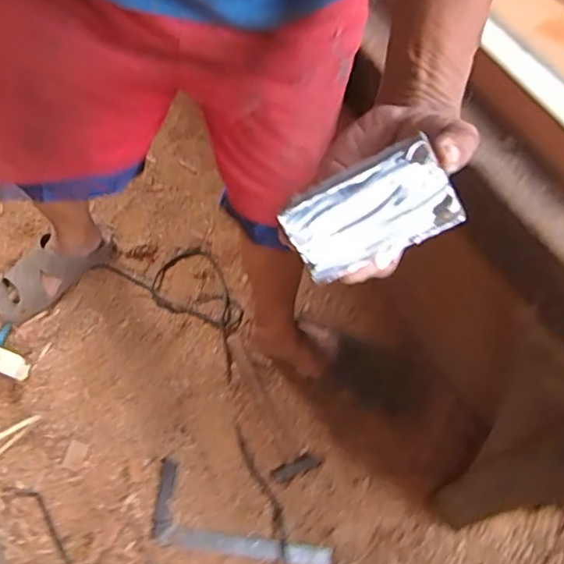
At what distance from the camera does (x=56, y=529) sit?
892 millimetres

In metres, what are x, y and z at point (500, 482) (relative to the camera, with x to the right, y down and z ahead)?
(0.272, 0.257, 0.762)

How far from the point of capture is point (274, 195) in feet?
2.232

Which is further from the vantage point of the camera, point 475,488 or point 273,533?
point 273,533

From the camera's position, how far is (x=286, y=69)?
1.903ft

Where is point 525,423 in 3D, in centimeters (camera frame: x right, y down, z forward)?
(27.8, 16.6, 70.4)

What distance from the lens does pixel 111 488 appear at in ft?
2.998

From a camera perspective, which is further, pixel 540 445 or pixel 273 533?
pixel 273 533

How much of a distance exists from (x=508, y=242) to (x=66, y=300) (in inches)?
30.86

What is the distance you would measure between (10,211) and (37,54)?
68.9 centimetres

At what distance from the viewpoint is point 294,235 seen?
38.3 centimetres

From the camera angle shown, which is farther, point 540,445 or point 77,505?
point 77,505

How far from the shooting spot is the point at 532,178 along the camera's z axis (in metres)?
0.567

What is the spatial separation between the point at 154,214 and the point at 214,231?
13.8cm

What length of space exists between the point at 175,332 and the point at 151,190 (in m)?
0.346

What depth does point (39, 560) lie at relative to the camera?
87.9 cm

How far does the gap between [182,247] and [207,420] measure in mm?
373

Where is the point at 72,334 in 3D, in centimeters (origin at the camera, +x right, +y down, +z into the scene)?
(-40.1, 10.1, 102.0)

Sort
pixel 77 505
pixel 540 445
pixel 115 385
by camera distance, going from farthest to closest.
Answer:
pixel 115 385
pixel 77 505
pixel 540 445

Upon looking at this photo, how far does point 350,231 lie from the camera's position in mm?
379

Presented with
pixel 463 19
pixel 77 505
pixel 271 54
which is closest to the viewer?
pixel 463 19

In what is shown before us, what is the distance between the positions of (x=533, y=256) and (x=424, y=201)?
25.0cm

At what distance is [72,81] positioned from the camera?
0.555m
